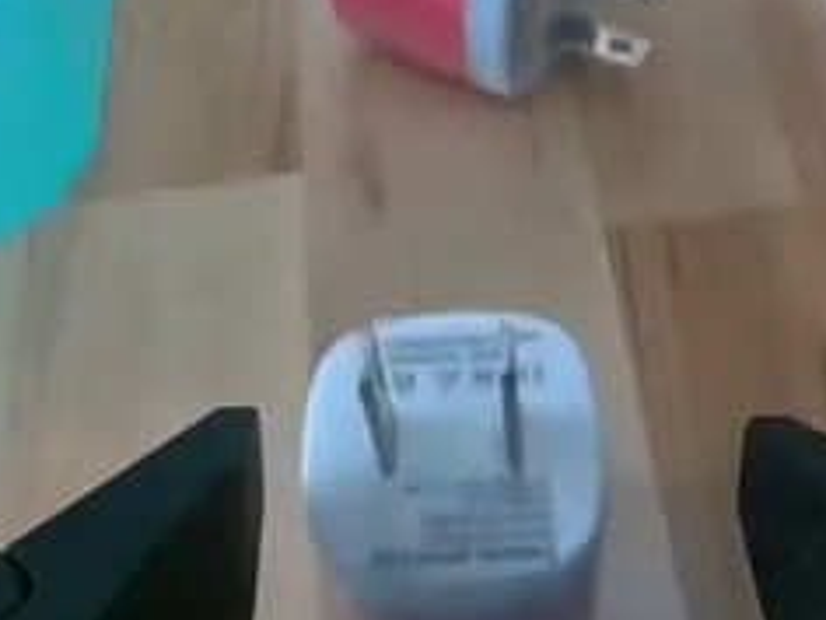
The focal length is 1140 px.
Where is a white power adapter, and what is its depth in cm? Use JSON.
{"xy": [449, 457], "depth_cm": 11.4}
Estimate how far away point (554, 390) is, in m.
0.118
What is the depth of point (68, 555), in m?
0.075
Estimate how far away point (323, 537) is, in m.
0.113
